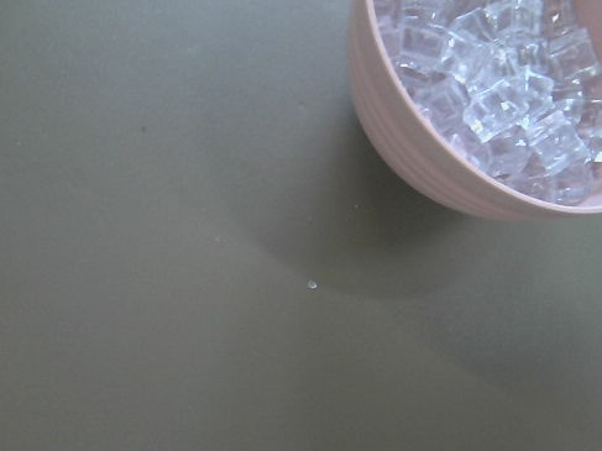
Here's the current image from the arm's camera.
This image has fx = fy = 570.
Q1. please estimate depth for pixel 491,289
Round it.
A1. 36 cm.

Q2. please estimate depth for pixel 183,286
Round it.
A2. 29 cm.

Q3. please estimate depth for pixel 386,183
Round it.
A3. 35 cm.

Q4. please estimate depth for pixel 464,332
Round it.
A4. 34 cm.

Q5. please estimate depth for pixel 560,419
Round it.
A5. 35 cm.

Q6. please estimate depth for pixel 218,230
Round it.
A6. 31 cm.

